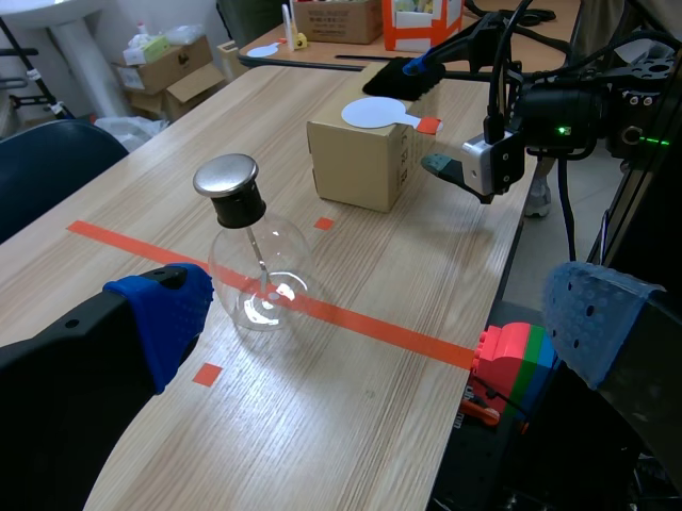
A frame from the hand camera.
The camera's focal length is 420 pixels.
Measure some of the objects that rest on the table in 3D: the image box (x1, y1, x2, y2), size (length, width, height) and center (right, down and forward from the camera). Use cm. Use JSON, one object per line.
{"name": "clear glass bottle", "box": [194, 154, 314, 330], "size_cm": [7.8, 6.1, 15.4], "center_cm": [-7.3, 0.1, 35.9]}

